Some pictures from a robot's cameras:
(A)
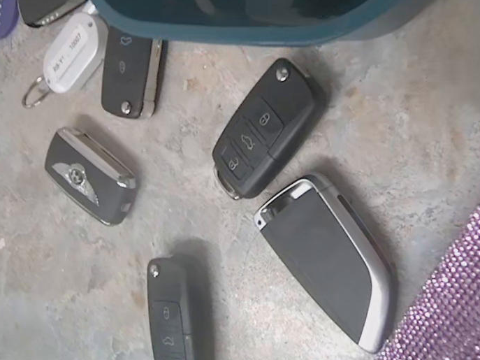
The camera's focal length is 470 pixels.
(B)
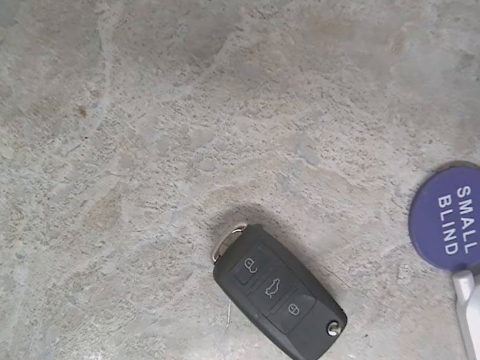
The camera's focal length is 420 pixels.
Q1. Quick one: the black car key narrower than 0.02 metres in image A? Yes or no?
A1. no

